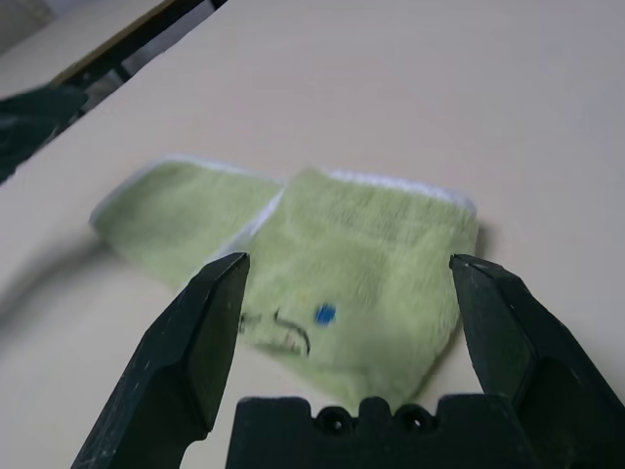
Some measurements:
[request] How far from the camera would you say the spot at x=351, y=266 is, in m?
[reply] From where the picture was taken, the spot at x=351, y=266 is about 0.211 meters away.
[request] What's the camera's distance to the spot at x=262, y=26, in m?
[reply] Measured from the camera, the spot at x=262, y=26 is 0.630 meters away.
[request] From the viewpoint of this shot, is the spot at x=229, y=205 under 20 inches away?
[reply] Yes.
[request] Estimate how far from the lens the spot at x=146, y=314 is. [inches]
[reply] The distance between the lens and the spot at x=146, y=314 is 11.2 inches.
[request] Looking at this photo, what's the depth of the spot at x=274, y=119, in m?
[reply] The spot at x=274, y=119 sits 0.402 meters from the camera.
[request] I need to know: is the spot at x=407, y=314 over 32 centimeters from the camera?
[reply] No.
